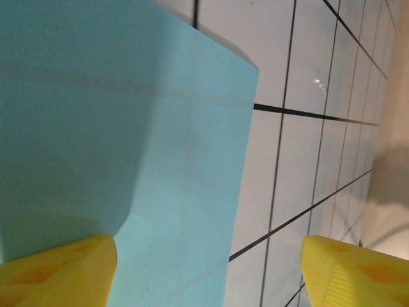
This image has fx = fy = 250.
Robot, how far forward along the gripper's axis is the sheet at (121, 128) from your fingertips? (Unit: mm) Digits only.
20
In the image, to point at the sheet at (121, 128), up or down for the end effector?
up
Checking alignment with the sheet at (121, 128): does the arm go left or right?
left
